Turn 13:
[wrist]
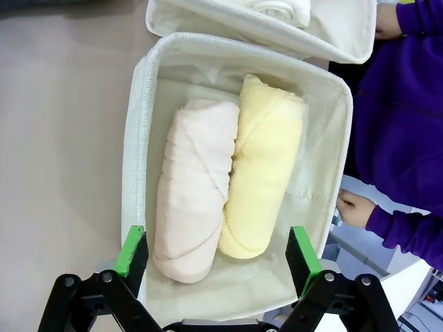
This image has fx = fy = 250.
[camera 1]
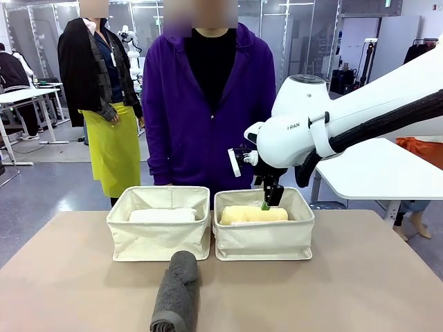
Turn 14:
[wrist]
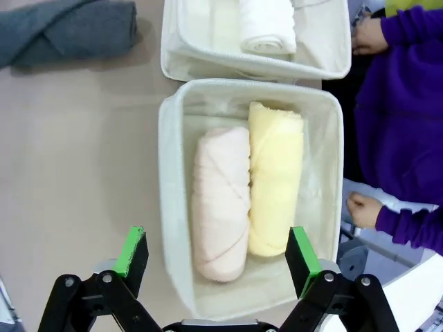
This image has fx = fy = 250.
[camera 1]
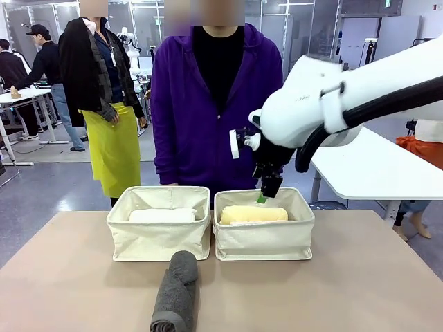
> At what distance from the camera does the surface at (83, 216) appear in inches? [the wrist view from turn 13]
11.1
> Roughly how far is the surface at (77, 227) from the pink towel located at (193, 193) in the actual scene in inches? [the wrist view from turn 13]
6.6
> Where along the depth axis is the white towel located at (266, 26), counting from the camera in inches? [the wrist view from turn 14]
11.6
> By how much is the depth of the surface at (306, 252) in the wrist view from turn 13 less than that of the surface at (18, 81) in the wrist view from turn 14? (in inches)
5.9
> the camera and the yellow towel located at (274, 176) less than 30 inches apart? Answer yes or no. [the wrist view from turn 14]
yes
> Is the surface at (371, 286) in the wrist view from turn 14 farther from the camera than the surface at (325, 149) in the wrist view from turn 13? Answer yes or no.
no
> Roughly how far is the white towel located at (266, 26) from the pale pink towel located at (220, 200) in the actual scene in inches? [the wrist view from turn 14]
9.6
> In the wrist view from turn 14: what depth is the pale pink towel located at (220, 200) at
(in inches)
12.6
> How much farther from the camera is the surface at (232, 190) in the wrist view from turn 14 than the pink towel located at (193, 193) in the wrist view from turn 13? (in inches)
2.4
